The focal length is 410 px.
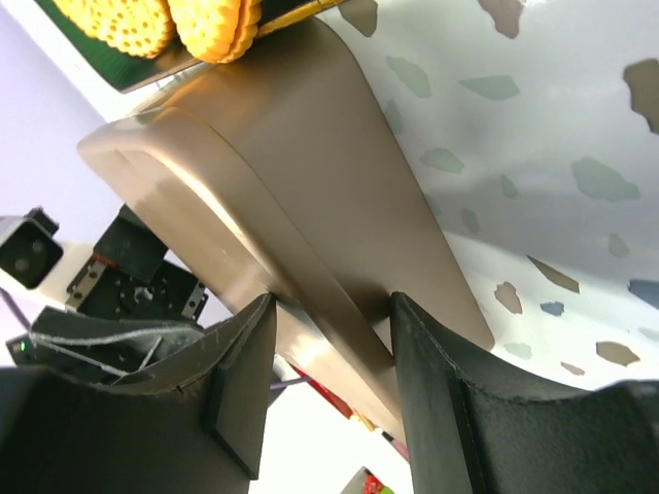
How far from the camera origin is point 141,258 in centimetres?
33.8

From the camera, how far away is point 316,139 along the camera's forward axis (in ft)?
0.368

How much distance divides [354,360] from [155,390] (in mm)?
80

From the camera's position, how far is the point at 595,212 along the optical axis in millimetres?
101

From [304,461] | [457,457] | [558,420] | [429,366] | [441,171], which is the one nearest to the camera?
[558,420]

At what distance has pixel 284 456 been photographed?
6.598 ft

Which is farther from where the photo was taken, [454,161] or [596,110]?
[454,161]

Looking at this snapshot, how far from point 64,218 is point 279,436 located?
164.4 centimetres

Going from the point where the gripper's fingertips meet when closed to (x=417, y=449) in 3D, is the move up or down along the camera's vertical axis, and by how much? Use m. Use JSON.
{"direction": "down", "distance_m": 0.033}

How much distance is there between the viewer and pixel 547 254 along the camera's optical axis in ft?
0.412

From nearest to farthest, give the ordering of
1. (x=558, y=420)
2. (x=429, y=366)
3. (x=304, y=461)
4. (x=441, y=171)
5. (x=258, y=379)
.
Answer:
1. (x=558, y=420)
2. (x=429, y=366)
3. (x=258, y=379)
4. (x=441, y=171)
5. (x=304, y=461)

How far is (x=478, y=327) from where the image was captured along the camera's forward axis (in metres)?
0.185

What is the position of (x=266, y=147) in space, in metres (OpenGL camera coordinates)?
(-0.018, 0.027, -0.103)

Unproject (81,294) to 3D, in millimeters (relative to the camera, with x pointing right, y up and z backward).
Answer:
(-197, -32, -308)

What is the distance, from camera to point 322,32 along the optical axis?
11.5 cm

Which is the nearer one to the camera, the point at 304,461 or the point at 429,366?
the point at 429,366

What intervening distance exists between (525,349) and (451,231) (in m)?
0.073

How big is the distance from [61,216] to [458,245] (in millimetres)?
681

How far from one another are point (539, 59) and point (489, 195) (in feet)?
0.155

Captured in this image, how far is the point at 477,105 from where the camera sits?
0.337ft

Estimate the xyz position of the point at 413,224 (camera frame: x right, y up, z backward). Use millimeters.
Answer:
(27, 10, -145)

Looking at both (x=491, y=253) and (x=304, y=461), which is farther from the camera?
(x=304, y=461)

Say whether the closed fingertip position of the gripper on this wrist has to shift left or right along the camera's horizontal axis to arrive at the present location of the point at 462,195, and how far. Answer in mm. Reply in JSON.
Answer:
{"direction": "right", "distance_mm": 43}

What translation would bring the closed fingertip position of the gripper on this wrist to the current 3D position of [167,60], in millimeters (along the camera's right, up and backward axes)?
(-74, 104, -29)

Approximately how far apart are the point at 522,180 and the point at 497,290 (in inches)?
2.51

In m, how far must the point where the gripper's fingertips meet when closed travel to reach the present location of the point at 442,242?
0.049

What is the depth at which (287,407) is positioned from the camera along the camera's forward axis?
1953 mm
